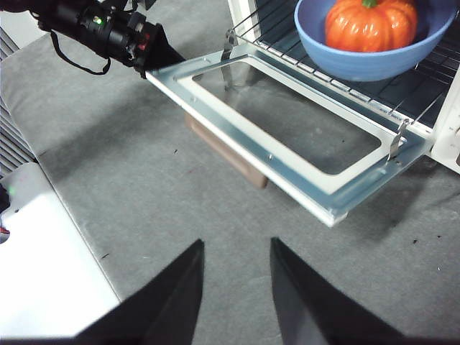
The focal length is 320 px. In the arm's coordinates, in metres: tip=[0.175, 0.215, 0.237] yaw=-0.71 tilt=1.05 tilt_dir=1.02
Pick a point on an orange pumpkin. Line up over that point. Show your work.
Orange pumpkin: pixel (370, 23)
Spot straight below the gripper: below the picture
Offset right in the picture ≈ 0.104 m
Offset up in the picture ≈ 0.228 m
Picture right, in the arm's axes = (cos(yaw), sin(yaw)) = (cos(-0.71), sin(-0.71)) = (0.758, -0.652)
Picture up, in the arm's axes = (-sin(yaw), cos(yaw)) = (0.652, 0.758)
Move = offset right × picture right + offset up × picture up = 0.104 × (0.758, -0.652) + 0.228 × (0.652, 0.758) = (0.227, 0.105) m
New position = tip + move = (0.175, 0.215) + (0.227, 0.105) = (0.402, 0.320) m
Distance to move = √(0.227² + 0.105²) = 0.250 m
Lined up before moving (within 0.02 m)? 0.250 ≥ 0.02, so no
